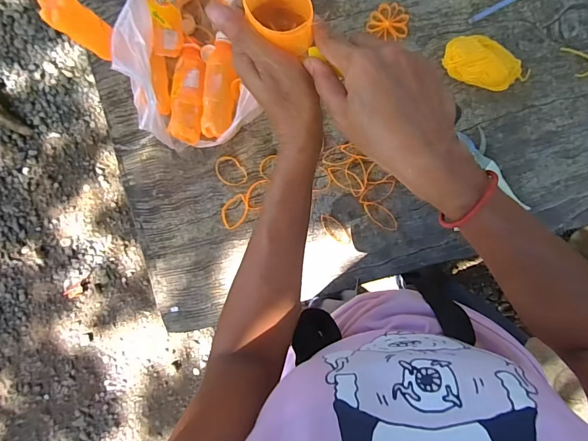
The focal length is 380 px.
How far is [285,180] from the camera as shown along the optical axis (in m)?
0.329

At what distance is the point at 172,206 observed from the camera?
66.6 centimetres

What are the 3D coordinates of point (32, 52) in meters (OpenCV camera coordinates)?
(-0.960, -0.621, 1.518)

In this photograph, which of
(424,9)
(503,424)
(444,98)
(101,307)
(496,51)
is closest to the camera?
(503,424)

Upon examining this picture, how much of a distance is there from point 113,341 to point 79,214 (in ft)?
1.624

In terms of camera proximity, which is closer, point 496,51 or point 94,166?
point 496,51

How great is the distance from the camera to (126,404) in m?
1.475

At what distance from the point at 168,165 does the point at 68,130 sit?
41.57 inches

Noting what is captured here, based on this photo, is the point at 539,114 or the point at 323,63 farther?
the point at 539,114

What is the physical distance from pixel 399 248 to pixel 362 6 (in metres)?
0.398

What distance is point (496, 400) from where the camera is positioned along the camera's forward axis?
0.716 feet

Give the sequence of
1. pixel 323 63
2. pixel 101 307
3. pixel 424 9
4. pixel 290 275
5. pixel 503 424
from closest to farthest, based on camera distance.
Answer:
pixel 503 424 < pixel 323 63 < pixel 290 275 < pixel 424 9 < pixel 101 307

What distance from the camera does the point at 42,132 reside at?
58.97 inches

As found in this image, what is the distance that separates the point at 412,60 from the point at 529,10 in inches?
19.47

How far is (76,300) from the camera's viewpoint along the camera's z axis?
1.492 meters

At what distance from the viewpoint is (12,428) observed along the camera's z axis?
1.487 metres

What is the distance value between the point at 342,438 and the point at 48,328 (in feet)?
5.336

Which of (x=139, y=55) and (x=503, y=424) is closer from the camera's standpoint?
(x=503, y=424)

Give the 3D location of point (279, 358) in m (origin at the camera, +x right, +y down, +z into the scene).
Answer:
(-0.013, 0.131, 0.354)

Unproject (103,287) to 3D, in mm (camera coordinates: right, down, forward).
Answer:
(-704, 252, 1476)

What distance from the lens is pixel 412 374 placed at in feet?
0.802

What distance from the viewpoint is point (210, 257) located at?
647 millimetres

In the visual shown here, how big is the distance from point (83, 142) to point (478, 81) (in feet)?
4.634
